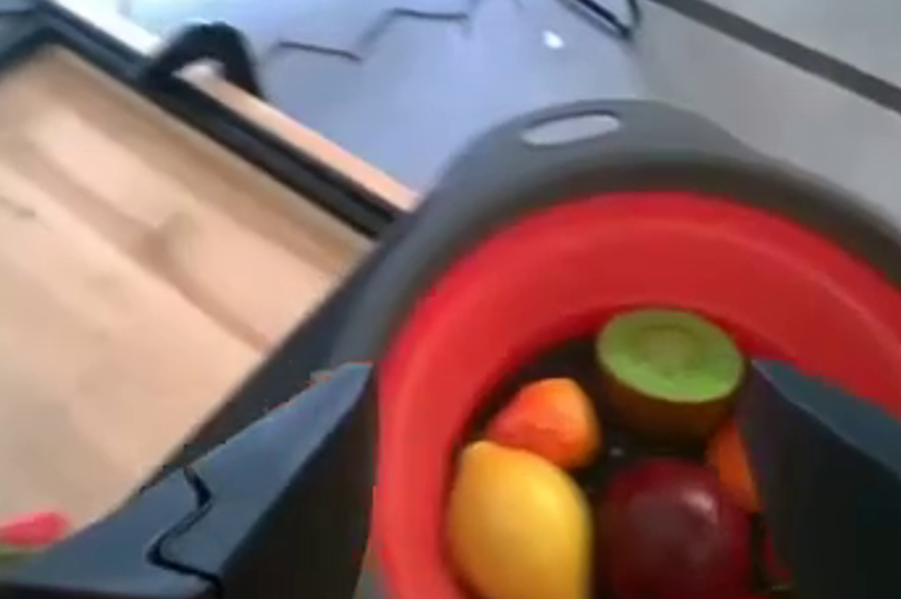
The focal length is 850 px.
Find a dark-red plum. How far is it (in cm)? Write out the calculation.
Pixel: (673, 542)
Opposite edges: (597, 542), (749, 542)
Size in the image = 749 - 597 = 152 px
Real size ~ 4.5 cm
Depth = focal length * real size / size in the image = 850 * 4.5 / 152 = 25.2 cm
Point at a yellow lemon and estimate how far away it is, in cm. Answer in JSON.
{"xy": [521, 534], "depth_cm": 25.0}
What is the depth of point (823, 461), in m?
0.09
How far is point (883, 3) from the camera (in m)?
1.93
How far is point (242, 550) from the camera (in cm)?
6.2
